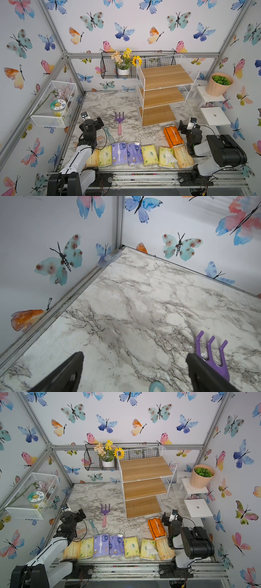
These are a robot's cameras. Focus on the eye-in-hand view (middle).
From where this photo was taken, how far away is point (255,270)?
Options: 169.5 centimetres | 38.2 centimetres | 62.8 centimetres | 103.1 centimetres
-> 38.2 centimetres
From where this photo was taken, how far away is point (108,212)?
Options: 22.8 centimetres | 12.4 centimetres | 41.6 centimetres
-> 41.6 centimetres
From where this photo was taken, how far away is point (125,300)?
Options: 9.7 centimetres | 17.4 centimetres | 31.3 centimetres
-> 31.3 centimetres
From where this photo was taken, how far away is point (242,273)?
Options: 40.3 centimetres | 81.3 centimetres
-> 40.3 centimetres
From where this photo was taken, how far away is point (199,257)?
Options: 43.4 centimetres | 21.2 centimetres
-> 43.4 centimetres
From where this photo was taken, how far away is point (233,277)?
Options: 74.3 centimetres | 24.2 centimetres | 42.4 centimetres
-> 42.4 centimetres
